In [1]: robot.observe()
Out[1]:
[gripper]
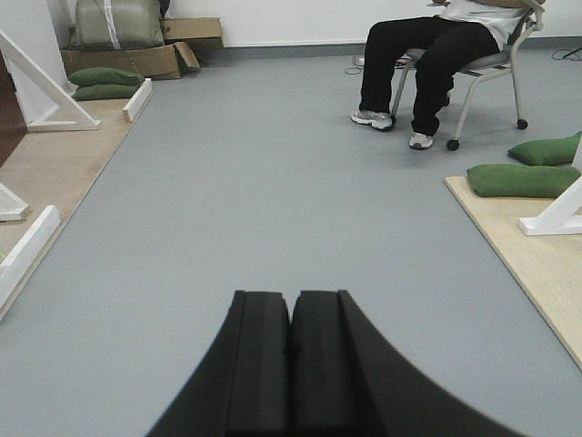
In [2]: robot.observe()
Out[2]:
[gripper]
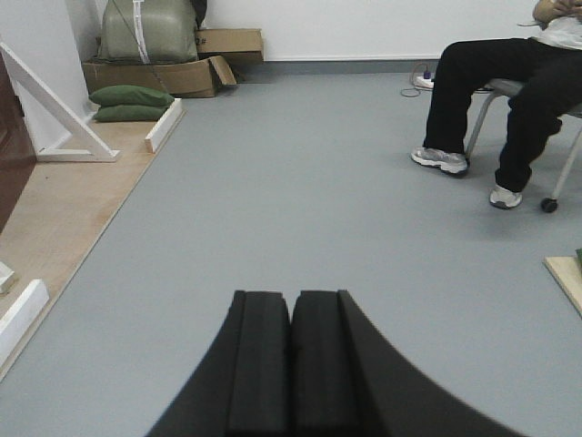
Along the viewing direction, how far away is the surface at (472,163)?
about 7.3 ft
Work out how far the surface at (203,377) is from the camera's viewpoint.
about 0.3 ft
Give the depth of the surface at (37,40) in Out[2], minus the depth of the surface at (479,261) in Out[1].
2.4 ft
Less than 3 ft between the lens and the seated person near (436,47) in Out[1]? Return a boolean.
false
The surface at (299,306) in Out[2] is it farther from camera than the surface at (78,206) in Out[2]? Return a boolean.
false
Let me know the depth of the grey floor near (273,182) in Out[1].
about 6.8 ft
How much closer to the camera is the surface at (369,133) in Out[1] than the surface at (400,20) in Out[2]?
2.8 ft
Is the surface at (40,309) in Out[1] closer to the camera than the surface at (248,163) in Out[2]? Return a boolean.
true
